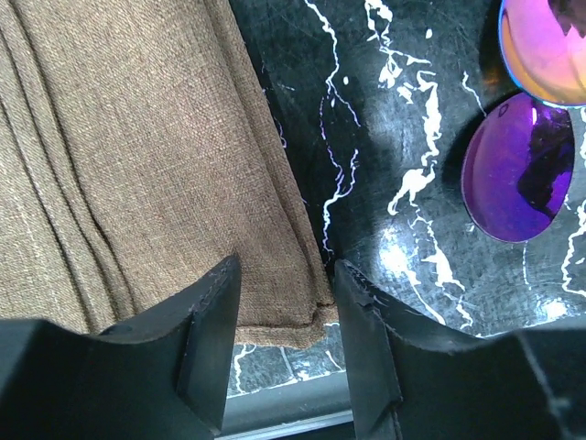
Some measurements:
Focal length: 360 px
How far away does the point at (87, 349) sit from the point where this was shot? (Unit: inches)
Somewhere near 1.7in.
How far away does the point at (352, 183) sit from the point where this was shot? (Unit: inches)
Somewhere near 5.6in.
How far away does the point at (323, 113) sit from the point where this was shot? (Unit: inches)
Somewhere near 5.3in.
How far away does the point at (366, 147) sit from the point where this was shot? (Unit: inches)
Somewhere near 5.4in.
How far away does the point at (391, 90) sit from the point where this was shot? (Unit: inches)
Somewhere near 5.1in.
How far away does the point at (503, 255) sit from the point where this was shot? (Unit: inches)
Somewhere near 5.8in.
